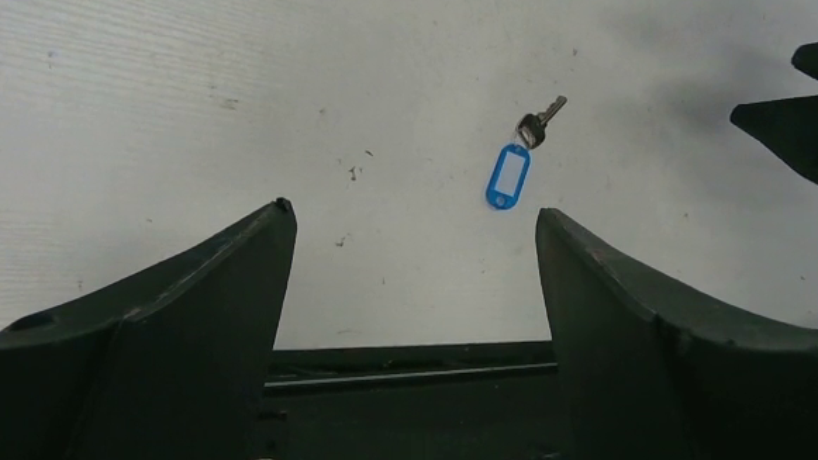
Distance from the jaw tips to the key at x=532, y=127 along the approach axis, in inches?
Roughly 7.5 in.
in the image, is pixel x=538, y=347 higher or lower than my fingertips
In the image, pixel x=538, y=347 appears lower than the fingertips.
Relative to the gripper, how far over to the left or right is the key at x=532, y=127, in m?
Estimate: 0.076 m right.
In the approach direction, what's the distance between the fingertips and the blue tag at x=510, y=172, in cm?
I'd say 15.8 cm.
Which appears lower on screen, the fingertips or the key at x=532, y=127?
In the image, the fingertips appear lower than the key at x=532, y=127.
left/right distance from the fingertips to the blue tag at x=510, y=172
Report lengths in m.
Best guess: 0.059 m right.
